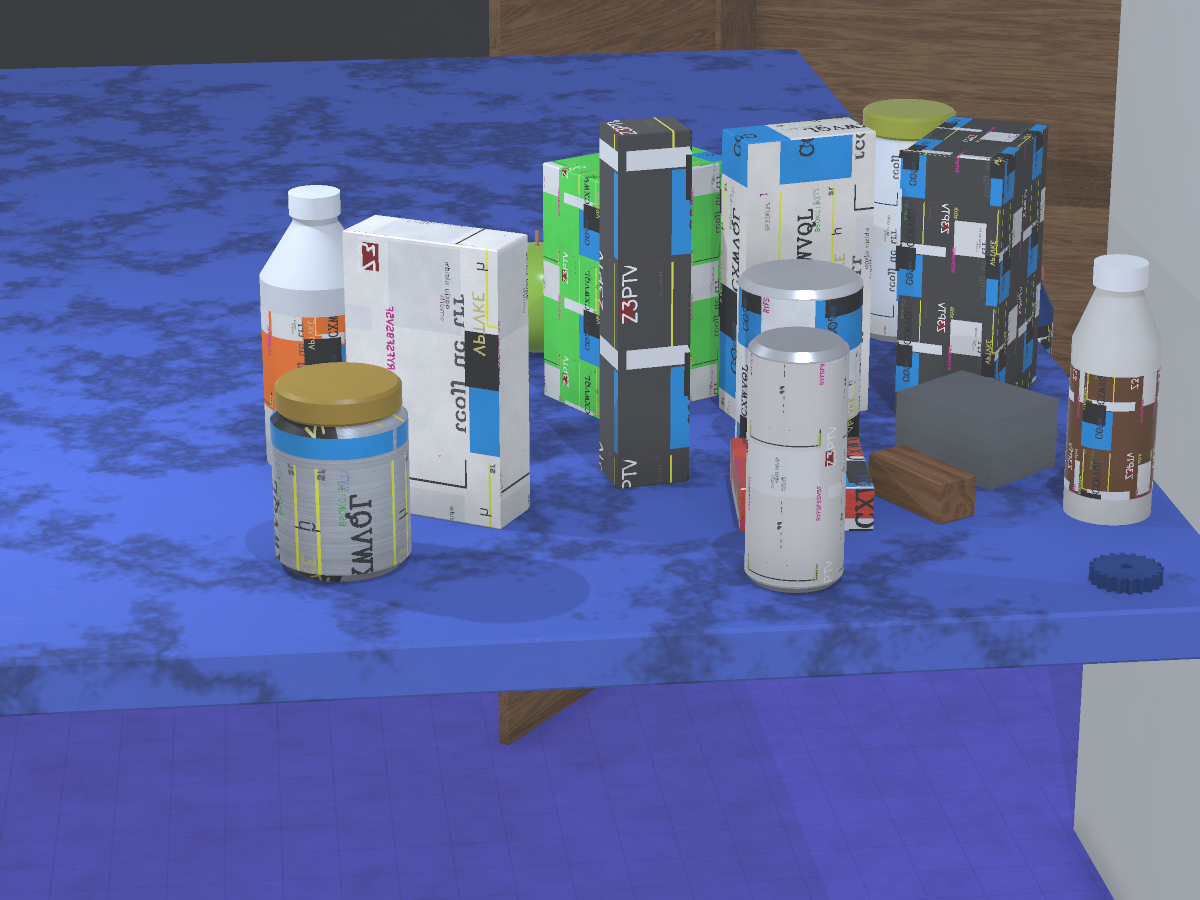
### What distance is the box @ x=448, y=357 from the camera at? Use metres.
The box @ x=448, y=357 appears at a camera distance of 1.67 metres.

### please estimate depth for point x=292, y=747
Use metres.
Measured from the camera, point x=292, y=747 is 3.41 metres away.

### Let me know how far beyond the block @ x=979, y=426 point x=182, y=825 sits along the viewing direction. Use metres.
The difference in camera distance, point x=182, y=825 minus the block @ x=979, y=426, is 1.48 metres.

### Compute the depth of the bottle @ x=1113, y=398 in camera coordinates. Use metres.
The depth of the bottle @ x=1113, y=398 is 1.67 metres.

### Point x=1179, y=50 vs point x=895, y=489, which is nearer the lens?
Of point x=1179, y=50 and point x=895, y=489, nearest the camera position is point x=895, y=489.

